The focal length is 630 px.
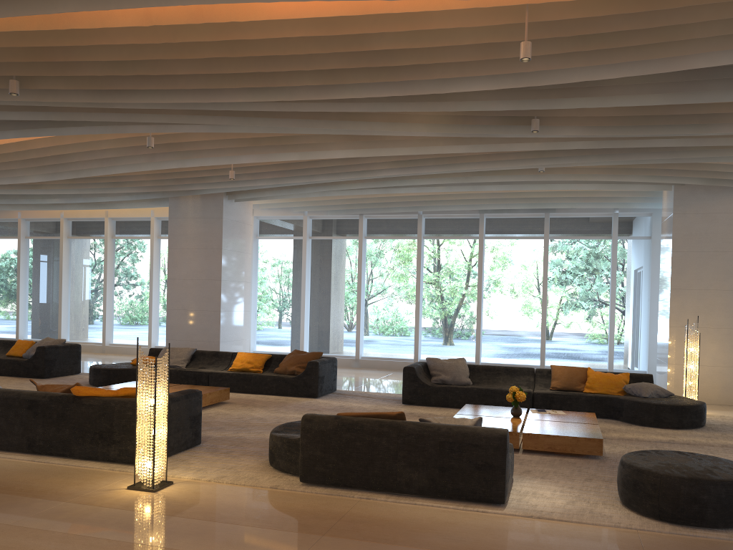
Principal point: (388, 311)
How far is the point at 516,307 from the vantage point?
545 inches

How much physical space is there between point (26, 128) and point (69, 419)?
170 inches

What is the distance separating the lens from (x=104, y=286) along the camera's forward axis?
1635 centimetres

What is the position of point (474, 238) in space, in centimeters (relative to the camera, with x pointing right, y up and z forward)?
(191, 162, 1399)

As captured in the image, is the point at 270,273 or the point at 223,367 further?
the point at 270,273

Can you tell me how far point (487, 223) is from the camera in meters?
14.0

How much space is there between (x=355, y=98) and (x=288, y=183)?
15.3 ft

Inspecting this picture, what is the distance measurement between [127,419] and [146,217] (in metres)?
11.6

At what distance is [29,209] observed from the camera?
1533cm

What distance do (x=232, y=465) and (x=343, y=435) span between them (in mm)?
1304

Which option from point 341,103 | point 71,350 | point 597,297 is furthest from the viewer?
point 597,297

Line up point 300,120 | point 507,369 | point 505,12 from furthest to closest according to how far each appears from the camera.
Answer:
point 507,369, point 300,120, point 505,12

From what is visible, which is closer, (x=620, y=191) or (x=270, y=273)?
(x=620, y=191)

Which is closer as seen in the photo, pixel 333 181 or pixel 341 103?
pixel 341 103

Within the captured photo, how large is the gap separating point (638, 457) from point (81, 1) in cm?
529

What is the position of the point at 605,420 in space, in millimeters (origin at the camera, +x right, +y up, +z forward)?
(2924, -1466, 8536)

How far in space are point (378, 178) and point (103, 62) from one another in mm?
5341

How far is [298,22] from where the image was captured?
5.57 metres

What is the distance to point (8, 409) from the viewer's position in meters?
5.96

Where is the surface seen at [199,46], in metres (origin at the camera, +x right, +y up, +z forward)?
(-1.76, 2.47, 5.91)

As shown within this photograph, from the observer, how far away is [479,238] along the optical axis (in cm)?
1382

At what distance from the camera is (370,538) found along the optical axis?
4089mm

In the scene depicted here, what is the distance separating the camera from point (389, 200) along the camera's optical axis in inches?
534
